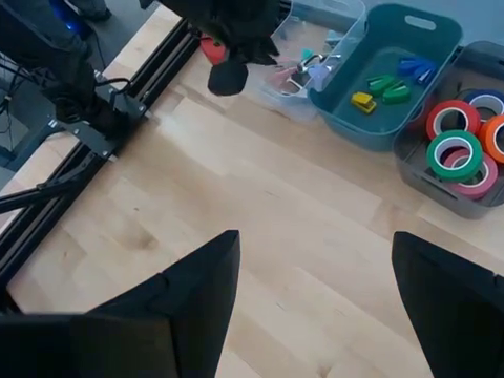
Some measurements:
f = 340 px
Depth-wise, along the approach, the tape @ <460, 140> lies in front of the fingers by 31 centimeters.
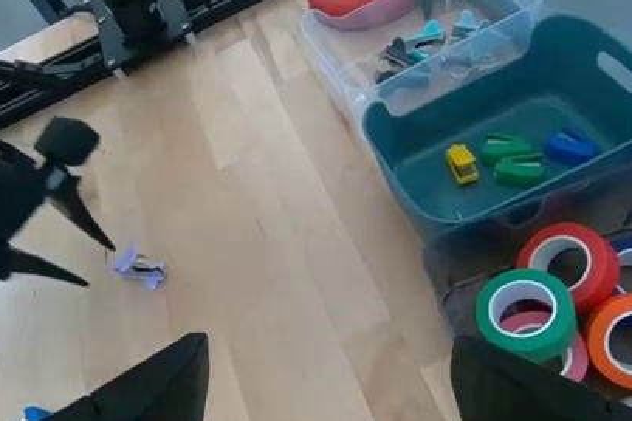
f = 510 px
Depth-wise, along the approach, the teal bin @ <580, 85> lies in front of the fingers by 37 centimeters.
